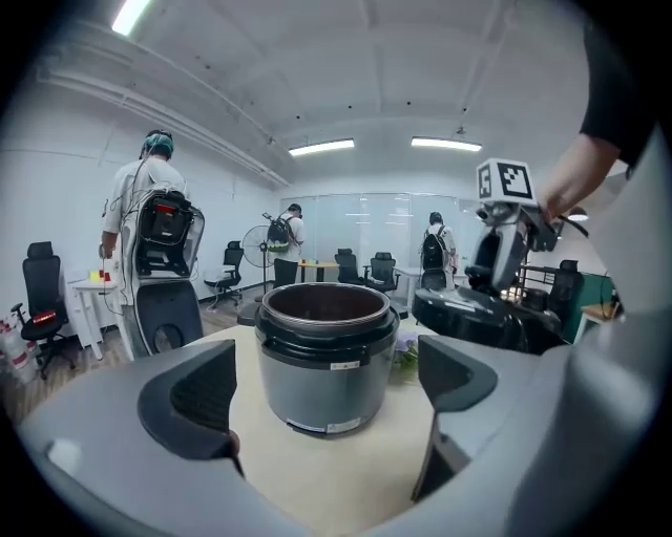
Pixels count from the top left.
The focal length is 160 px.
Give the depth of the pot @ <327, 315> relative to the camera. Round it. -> approximately 0.4 meters
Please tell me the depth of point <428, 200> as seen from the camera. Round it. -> approximately 3.3 meters
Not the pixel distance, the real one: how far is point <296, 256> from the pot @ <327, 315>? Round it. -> approximately 2.0 meters
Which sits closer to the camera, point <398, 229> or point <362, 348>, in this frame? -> point <362, 348>
